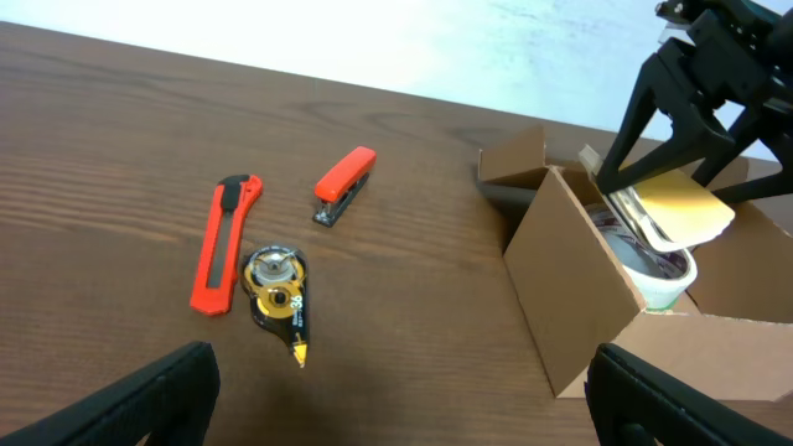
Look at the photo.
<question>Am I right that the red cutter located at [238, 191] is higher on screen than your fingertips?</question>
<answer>yes</answer>
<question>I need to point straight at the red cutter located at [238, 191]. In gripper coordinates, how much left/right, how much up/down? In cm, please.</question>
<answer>13.7 left, then 5.3 down</answer>
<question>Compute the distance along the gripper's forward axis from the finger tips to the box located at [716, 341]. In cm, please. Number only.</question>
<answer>11.2</answer>
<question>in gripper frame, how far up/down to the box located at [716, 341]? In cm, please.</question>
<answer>9.5 down</answer>
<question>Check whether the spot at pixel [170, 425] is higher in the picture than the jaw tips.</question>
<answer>no</answer>
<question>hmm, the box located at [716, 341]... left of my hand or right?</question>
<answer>right</answer>
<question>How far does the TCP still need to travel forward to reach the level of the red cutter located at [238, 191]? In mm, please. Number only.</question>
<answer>248</answer>
